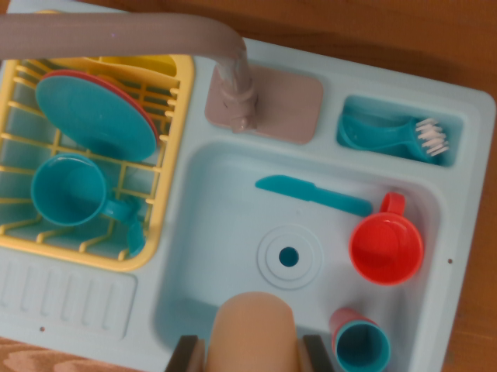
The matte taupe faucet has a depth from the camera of 9.5 inches.
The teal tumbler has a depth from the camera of 16.5 inches.
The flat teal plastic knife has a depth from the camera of 16.8 inches.
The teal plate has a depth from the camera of 15.3 inches.
